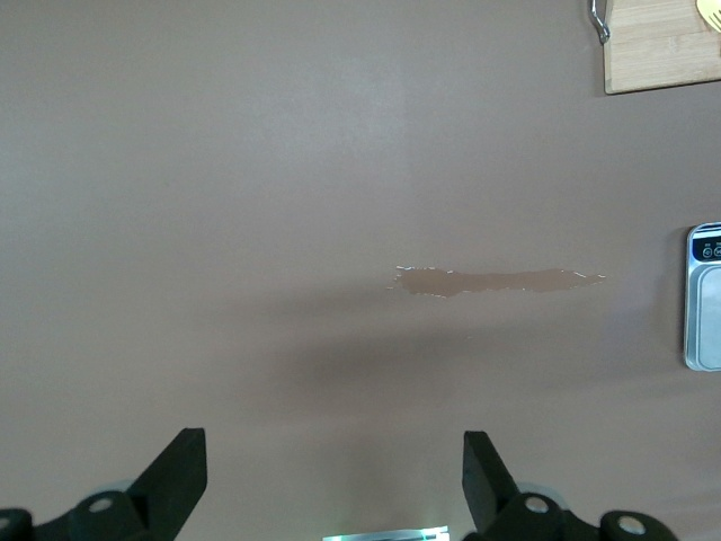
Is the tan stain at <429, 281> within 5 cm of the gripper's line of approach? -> no
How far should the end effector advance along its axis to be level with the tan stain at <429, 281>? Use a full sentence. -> Depth-wise, along the approach, the tan stain at <429, 281> lies in front of the fingers by 16.9 in.
